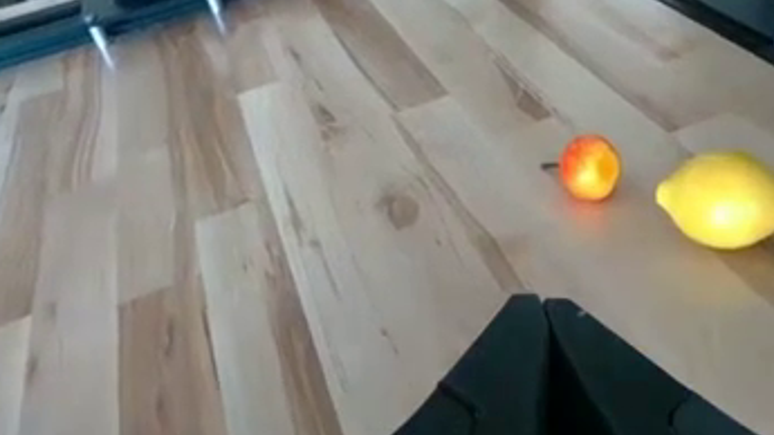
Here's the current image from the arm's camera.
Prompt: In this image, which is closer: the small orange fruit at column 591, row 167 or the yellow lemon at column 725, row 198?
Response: Closer: the yellow lemon

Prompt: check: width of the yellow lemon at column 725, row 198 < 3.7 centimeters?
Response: no

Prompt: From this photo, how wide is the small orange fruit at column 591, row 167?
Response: Approximately 3.1 centimeters.

